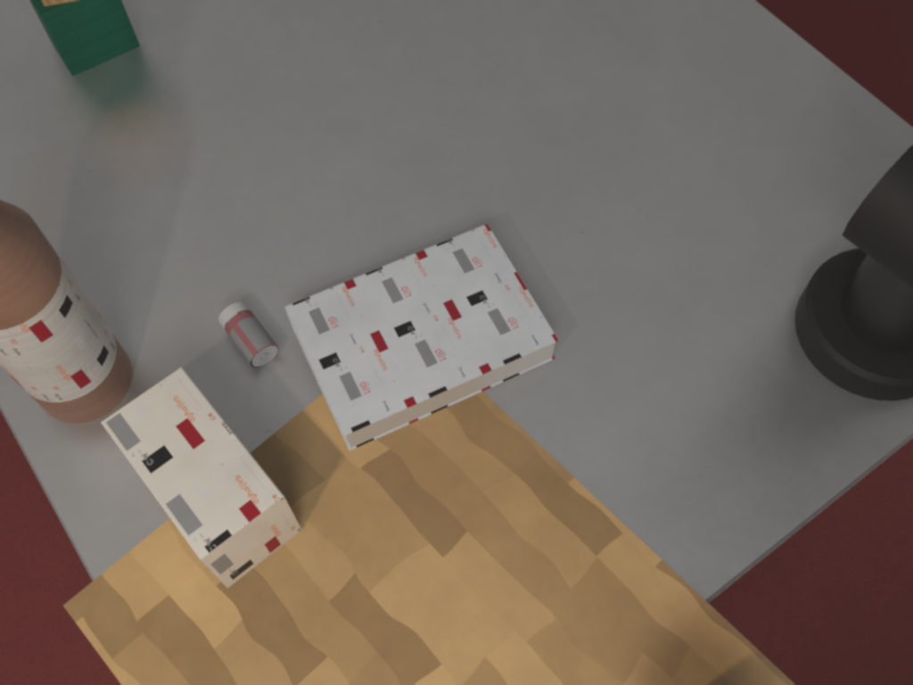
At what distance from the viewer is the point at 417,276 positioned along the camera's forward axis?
757 mm

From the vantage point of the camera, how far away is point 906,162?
608 millimetres

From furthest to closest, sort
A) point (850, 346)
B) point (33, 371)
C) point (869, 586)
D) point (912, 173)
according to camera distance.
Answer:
point (869, 586) → point (850, 346) → point (33, 371) → point (912, 173)

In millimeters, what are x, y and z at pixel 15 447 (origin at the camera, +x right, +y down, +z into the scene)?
(-692, 164, 1472)

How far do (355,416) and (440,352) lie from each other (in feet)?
0.27

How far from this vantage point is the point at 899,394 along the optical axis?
0.72 m

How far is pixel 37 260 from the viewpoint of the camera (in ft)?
1.93

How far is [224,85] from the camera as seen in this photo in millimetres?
899

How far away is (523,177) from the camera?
844 mm

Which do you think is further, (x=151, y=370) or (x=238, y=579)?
(x=151, y=370)

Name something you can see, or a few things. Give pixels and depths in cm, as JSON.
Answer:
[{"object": "battery", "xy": [248, 334], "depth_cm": 74.1}]

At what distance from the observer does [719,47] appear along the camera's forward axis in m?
0.92

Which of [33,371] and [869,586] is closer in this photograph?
[33,371]

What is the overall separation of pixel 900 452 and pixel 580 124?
89.7 centimetres

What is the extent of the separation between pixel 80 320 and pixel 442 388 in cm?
26.3

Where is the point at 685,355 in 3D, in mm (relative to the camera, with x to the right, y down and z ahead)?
(185, 10, 758)

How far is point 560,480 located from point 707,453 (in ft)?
0.38

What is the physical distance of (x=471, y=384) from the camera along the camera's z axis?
726mm
